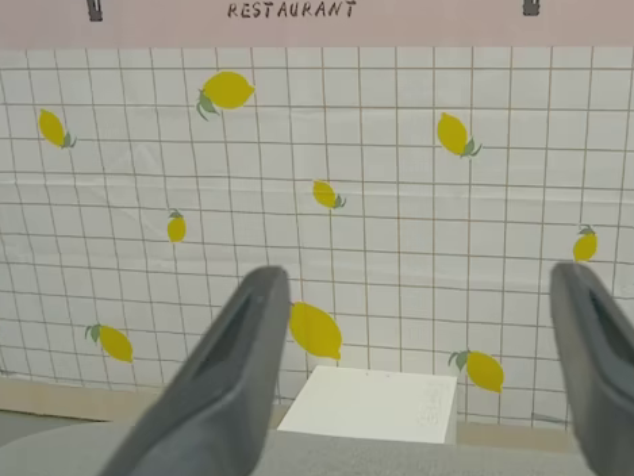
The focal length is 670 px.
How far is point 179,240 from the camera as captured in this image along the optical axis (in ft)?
3.319

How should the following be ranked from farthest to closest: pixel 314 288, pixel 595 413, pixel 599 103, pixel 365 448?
pixel 314 288, pixel 599 103, pixel 365 448, pixel 595 413

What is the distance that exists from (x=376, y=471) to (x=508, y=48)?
579mm

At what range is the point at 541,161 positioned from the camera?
830 millimetres

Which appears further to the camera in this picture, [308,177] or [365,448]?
[308,177]

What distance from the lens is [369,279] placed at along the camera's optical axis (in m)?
0.945

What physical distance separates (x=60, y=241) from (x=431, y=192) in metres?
0.589

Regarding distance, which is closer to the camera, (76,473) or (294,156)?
(76,473)

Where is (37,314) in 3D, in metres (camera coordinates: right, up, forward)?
(-0.457, -0.125, 1.132)

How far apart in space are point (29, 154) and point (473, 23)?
0.682 m

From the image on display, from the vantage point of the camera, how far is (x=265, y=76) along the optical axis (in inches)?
35.24

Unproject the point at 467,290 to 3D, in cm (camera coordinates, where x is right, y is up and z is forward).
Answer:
(21.2, -7.2, 91.0)

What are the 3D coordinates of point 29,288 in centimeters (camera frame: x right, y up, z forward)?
(-46.4, -8.2, 112.0)

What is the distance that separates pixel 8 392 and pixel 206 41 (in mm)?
729

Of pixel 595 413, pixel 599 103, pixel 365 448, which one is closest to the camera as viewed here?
pixel 595 413

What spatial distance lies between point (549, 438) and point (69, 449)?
2.273 ft

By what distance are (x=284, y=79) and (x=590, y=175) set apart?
1.386 feet

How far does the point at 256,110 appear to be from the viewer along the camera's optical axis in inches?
35.94

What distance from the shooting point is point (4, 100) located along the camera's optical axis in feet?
3.342

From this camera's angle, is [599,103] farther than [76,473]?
Yes

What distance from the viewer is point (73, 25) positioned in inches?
37.34

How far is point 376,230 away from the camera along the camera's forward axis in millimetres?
919

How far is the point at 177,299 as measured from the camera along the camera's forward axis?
41.15 inches
